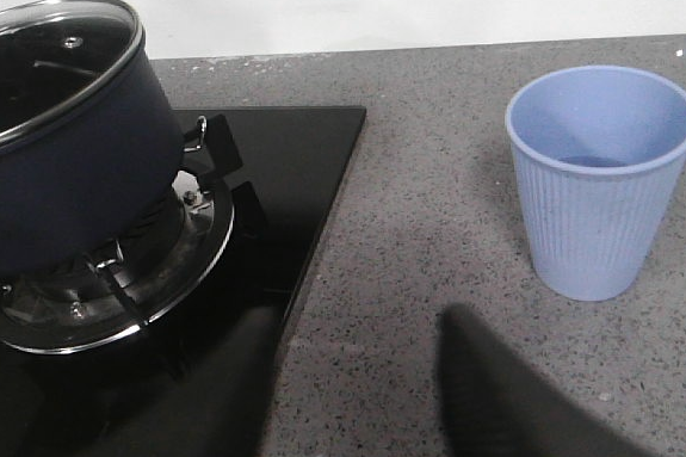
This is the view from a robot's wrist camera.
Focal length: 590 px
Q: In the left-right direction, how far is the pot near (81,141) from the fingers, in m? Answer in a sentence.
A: With respect to the gripper tips, the lateral displacement of the pot near (81,141) is 0.140 m to the left.
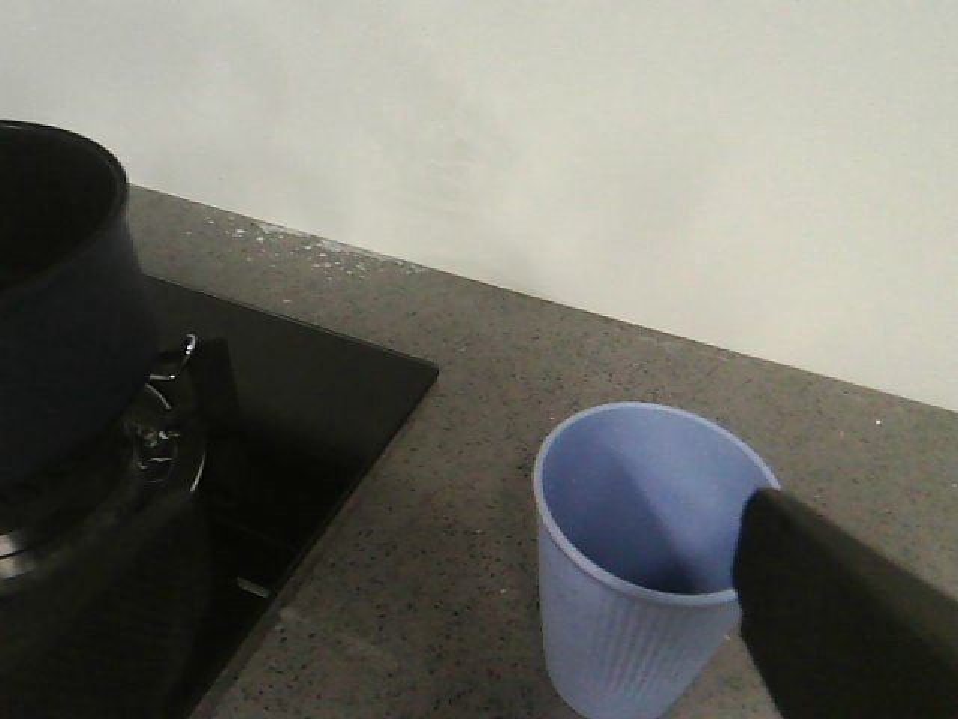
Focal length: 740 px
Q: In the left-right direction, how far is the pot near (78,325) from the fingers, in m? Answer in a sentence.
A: With respect to the gripper tips, the lateral displacement of the pot near (78,325) is 0.148 m to the left.
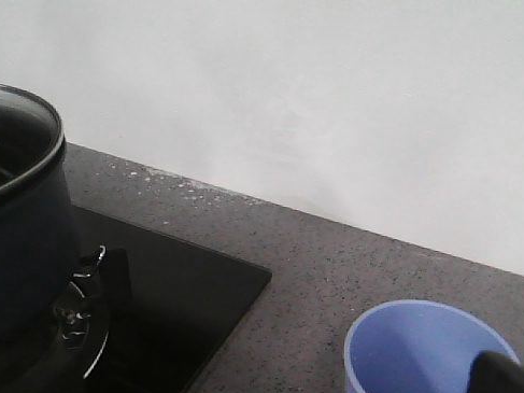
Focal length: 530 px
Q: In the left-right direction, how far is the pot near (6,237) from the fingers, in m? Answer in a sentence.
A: With respect to the gripper tips, the lateral displacement of the pot near (6,237) is 0.140 m to the left.
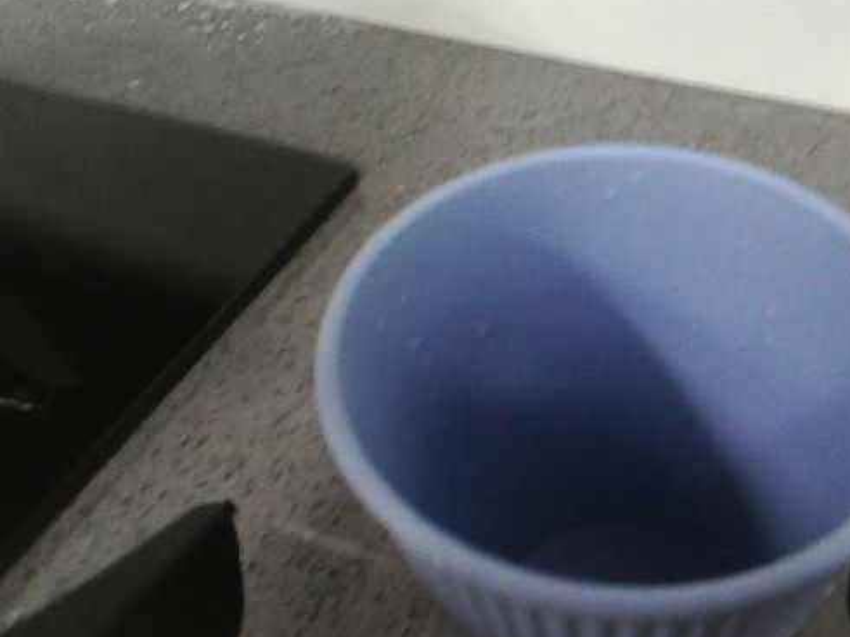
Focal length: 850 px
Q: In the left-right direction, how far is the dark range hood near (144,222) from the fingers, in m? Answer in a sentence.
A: With respect to the gripper tips, the lateral displacement of the dark range hood near (144,222) is 0.141 m to the left.
